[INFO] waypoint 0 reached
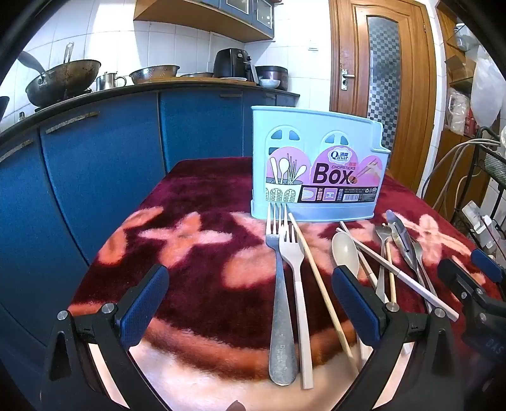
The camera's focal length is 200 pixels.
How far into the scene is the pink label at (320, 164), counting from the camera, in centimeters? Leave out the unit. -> 21.2
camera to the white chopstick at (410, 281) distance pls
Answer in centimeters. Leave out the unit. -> 13.0
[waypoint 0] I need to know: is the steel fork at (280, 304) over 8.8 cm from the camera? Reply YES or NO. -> YES
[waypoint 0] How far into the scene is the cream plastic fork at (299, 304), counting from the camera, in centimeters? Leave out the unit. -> 13.2
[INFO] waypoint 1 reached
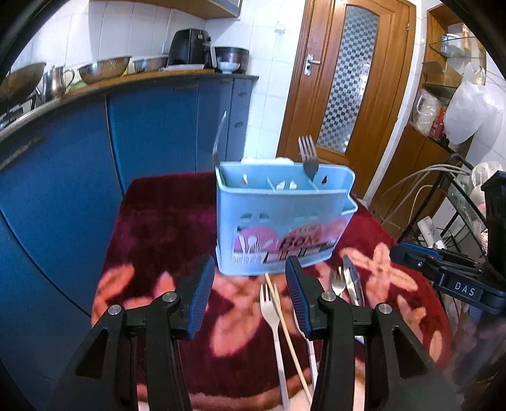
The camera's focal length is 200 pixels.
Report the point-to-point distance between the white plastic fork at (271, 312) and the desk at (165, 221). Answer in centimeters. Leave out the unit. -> 23.6
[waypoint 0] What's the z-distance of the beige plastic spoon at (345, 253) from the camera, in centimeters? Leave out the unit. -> 17.5
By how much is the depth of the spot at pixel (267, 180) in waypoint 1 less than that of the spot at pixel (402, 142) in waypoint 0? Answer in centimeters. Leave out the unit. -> 85.7
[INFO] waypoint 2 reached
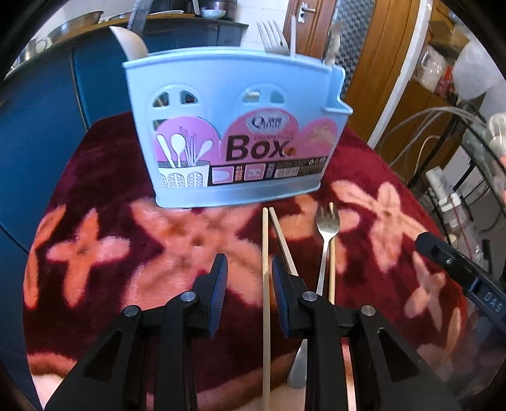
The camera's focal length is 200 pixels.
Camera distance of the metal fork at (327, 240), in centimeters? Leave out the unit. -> 16.4
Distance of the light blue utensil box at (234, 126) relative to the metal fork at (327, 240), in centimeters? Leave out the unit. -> 12.4
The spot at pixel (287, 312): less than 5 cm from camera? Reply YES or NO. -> NO
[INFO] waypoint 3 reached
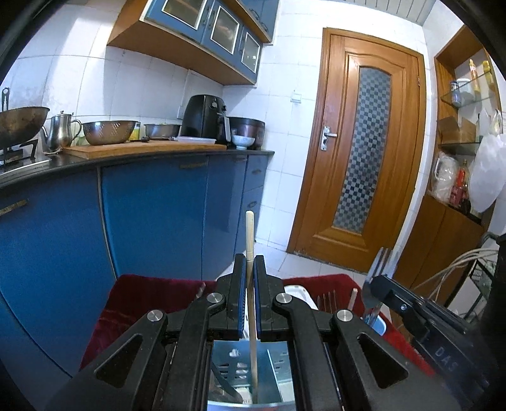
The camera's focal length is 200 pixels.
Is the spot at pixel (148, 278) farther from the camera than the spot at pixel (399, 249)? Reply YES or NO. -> NO
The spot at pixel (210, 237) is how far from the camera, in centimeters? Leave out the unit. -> 97.0
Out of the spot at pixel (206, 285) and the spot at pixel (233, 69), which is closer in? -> spot at pixel (206, 285)
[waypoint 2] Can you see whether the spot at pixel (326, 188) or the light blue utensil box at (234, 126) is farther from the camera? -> spot at pixel (326, 188)
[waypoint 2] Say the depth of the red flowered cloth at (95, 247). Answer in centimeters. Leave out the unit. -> 13.7
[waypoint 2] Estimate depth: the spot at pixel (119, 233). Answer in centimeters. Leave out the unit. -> 15.2
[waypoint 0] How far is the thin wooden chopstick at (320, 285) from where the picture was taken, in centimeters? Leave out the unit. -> 14.8
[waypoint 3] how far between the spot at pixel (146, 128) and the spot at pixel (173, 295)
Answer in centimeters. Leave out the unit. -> 83.5
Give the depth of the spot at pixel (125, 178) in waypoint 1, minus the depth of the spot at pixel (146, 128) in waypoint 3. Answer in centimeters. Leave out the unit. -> -26.9
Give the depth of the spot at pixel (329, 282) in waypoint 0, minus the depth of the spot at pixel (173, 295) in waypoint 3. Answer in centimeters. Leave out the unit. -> -17.4
